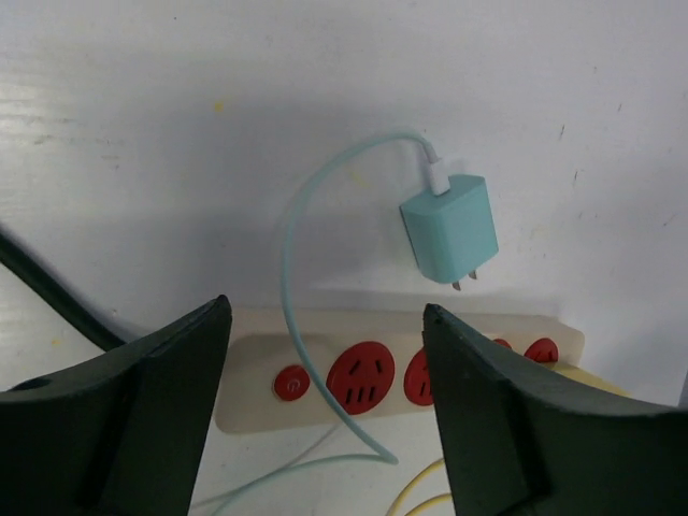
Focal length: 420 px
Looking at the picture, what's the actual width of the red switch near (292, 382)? 0.015 m
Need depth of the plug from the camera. 0.204 m
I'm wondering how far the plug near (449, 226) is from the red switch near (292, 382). 0.103 m
